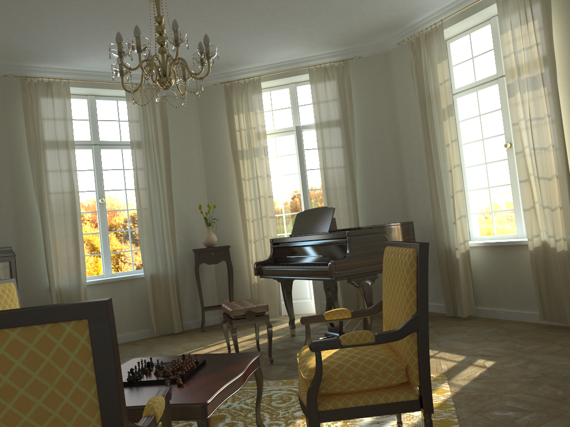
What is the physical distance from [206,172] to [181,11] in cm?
265

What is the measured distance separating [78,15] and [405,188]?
4350mm

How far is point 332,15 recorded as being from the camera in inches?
221

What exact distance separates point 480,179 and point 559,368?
2819 millimetres

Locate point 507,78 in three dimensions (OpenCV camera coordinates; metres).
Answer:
(2.26, -1.38, 5.01)

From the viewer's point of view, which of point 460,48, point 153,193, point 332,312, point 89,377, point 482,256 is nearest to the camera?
point 89,377

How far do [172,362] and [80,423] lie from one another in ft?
5.03

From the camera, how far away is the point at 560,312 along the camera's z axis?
481 cm

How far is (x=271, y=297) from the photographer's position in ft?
22.7

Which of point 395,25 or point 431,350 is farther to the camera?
point 395,25

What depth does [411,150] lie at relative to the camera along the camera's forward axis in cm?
644

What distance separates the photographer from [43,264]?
6.09 meters

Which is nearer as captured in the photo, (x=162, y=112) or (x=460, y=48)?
(x=460, y=48)

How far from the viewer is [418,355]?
228 centimetres

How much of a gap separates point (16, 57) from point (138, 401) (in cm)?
508

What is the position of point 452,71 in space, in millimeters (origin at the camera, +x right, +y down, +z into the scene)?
(2092, -1773, 6155)

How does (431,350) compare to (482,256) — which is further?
(482,256)

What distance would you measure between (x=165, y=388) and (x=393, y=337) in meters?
1.04

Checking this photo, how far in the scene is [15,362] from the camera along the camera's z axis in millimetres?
1200

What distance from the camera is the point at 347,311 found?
114 inches

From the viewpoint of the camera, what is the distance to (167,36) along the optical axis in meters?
2.92

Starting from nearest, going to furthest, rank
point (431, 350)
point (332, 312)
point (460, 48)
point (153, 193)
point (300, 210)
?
point (332, 312)
point (431, 350)
point (460, 48)
point (153, 193)
point (300, 210)

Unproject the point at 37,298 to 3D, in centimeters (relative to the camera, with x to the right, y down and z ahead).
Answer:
(-302, 104, 602)
